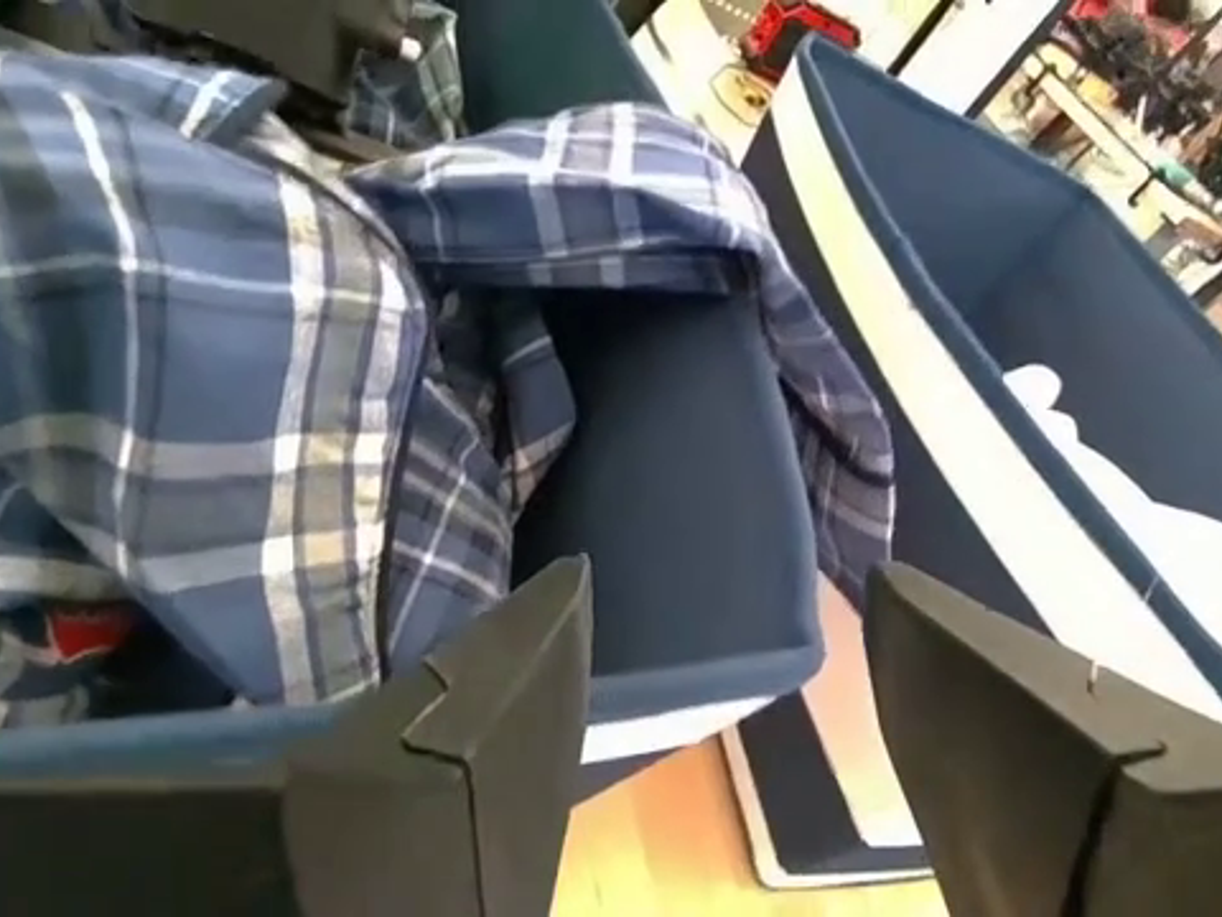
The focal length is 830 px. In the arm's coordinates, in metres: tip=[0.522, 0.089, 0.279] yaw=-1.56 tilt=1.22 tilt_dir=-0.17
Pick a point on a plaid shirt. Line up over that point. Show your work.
Plaid shirt: at (192, 385)
Where the gripper would land: (650, 695)
Offset right in the image ≈ -0.080 m
Offset up in the image ≈ 0.035 m
Image right, in the arm's axes = (cos(yaw), sin(yaw)) = (cos(-1.56), sin(-1.56)) = (0.011, -1.000)
Image up, in the arm's axes = (-sin(yaw), cos(yaw)) = (1.000, 0.011)
Move = offset right * image right + offset up * image up = -0.080 * (0.011, -1.000) + 0.035 * (1.000, 0.011) = (0.034, 0.080) m
New position = tip + move = (0.522, 0.089) + (0.034, 0.080) = (0.556, 0.169) m
Length of the move = sqrt(0.034^2 + 0.080^2) = 0.087 m
Lined up before moving (within 0.02 m)? 0.087 >= 0.02, so no
